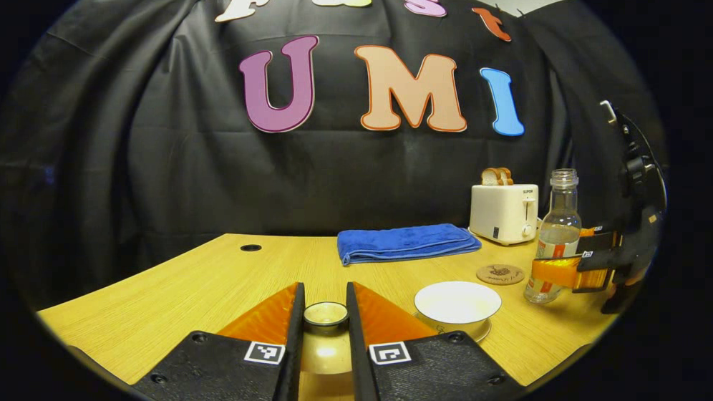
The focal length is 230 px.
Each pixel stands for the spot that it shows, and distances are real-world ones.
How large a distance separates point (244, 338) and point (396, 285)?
0.307 meters

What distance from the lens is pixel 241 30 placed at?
1.734 ft

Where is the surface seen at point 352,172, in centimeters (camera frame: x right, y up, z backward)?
(-1.0, 8.7, -63.6)

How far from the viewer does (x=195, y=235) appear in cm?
55.4

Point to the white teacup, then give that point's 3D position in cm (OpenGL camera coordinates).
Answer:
[457,301], at (9.7, -10.7, -18.1)

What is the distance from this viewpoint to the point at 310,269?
0.405m

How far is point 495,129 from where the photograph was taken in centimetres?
63.8

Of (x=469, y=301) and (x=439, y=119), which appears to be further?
(x=439, y=119)

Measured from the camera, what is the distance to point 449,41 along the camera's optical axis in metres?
0.591

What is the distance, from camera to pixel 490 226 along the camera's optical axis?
52.2cm

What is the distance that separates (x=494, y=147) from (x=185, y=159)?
0.969m

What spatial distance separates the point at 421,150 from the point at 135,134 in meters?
0.836

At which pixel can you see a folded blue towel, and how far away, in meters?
(405,243), 0.522 meters

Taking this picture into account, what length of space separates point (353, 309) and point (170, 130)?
69.6 centimetres

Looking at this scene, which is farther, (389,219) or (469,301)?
(389,219)

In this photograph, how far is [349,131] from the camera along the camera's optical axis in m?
0.614

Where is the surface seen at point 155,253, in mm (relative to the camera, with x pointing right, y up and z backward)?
(-560, -192, -451)

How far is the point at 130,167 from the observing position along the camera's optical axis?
1.271ft

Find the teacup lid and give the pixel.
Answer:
(326, 351)

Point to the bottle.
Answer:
[557,237]

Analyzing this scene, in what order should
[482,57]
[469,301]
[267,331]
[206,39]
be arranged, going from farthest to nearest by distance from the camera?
1. [482,57]
2. [206,39]
3. [469,301]
4. [267,331]

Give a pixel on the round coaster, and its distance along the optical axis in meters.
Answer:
(500,274), 0.315 meters

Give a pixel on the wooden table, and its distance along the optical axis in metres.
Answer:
(169,294), 0.215 metres
